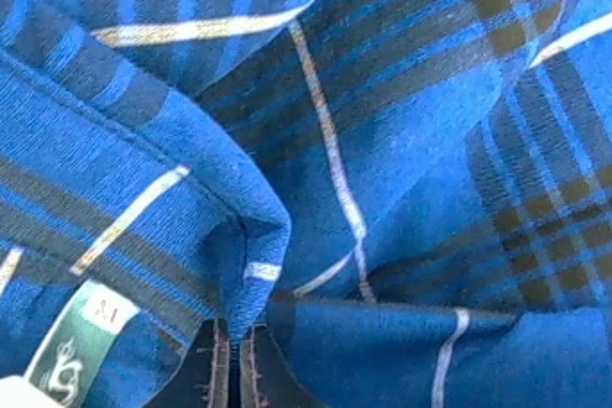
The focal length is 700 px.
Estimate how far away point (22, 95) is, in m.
0.113
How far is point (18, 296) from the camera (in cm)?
12.9
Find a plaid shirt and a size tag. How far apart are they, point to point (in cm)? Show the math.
Plaid shirt: at (212, 68), depth ~ 13.5 cm
Size tag: at (76, 346), depth ~ 13.2 cm
Difference in the image plane ~ 5.9 cm
Depth difference = 13.5 - 13.2 = 0.3 cm
Total distance = sqrt(difference in the image plane**2 + depth difference**2) = sqrt(5.9**2 + 0.3**2) = 5.9 cm
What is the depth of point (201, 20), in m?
0.125
